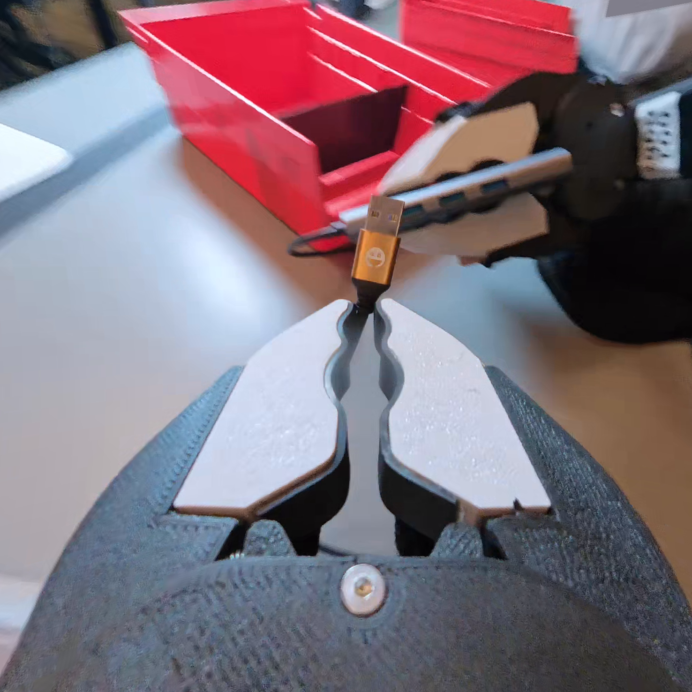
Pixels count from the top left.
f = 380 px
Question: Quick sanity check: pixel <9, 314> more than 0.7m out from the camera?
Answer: Nope

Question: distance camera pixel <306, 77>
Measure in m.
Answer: Roughly 0.487m

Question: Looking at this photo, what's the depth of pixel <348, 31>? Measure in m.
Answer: Roughly 0.414m

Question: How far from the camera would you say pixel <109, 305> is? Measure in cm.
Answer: Roughly 29.0cm

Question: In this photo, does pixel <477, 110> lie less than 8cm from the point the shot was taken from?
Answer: Nope

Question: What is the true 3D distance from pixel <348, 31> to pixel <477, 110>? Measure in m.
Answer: Roughly 0.340m

